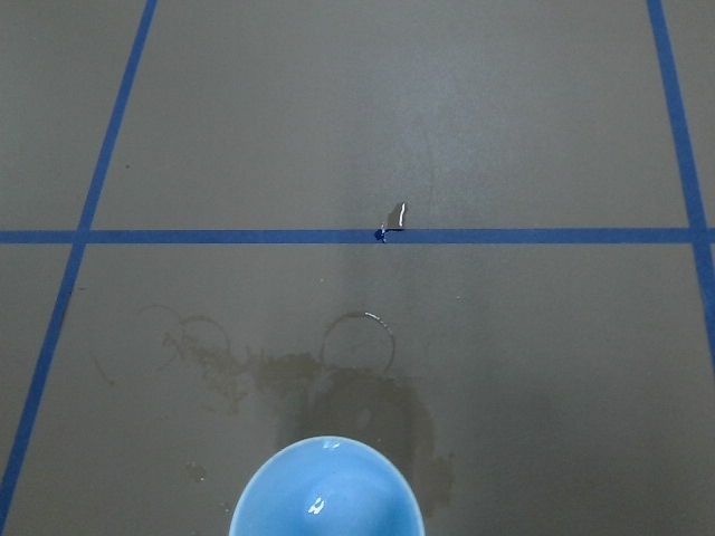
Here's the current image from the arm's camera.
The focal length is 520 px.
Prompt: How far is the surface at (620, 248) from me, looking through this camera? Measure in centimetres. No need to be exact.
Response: 32

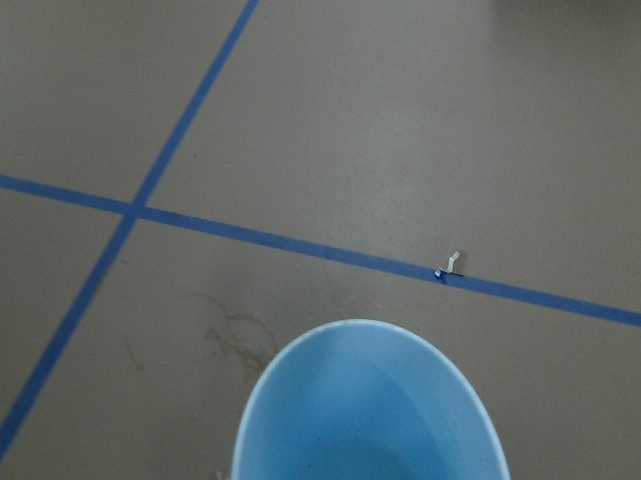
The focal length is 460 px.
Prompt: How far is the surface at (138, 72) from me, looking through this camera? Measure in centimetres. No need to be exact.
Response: 39

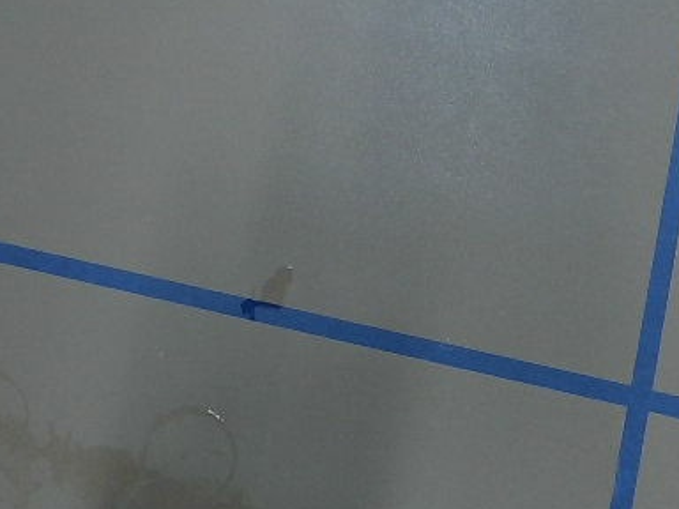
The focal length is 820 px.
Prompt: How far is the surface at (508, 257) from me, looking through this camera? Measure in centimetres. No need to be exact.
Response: 40

